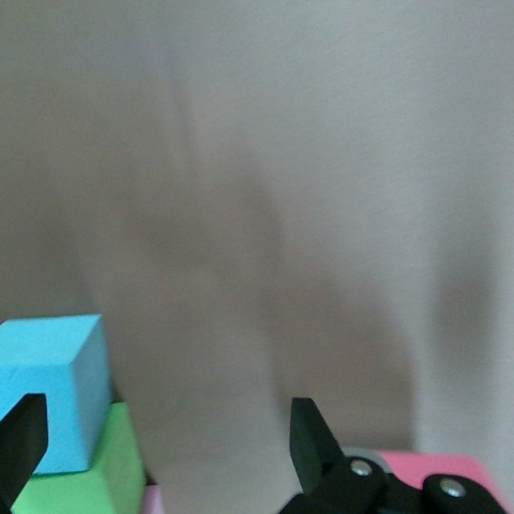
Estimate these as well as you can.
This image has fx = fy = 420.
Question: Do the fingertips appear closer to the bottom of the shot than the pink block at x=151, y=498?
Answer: No.

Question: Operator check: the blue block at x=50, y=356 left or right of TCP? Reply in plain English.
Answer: Relative to the gripper, the blue block at x=50, y=356 is on the left.

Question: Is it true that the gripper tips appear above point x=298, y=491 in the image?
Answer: Yes.

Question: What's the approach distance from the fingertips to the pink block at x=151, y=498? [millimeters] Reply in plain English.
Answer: Only counting the approach direction, the pink block at x=151, y=498 is forward of the fingertip plane by 93 millimeters.

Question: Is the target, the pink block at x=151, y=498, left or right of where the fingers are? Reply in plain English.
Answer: Compared with the jaws, the pink block at x=151, y=498 is off to the left.

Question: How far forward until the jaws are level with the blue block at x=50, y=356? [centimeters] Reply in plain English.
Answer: The along-axis distance from the fingertips to the blue block at x=50, y=356 works out to 3.4 centimeters.

